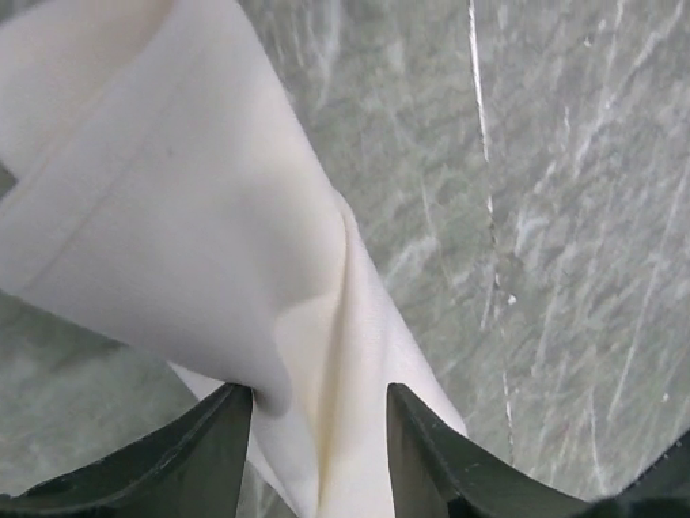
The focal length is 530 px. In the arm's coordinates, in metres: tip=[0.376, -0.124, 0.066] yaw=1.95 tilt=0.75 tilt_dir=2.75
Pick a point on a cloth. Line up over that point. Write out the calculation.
Cloth: at (112, 89)
Going straight down, the gripper lands at: (281, 364)
Error right in the image ≈ -0.037 m
Error up in the image ≈ 0.078 m
Image right, in the arm's axes = (cos(yaw), sin(yaw)) = (cos(1.95), sin(1.95)) = (-0.370, 0.929)
Image up, in the arm's axes = (-sin(yaw), cos(yaw)) = (-0.929, -0.370)
Move = error right · image right + error up · image up = -0.037 · (-0.370, 0.929) + 0.078 · (-0.929, -0.370) = (-0.059, -0.063) m
Goal = tip + move = (0.376, -0.124) + (-0.059, -0.063) = (0.317, -0.187) m
Distance to move = √((-0.059)² + (-0.063)²) = 0.086 m
Lined up before moving (within 0.02 m)? 0.086 ≥ 0.02, so no
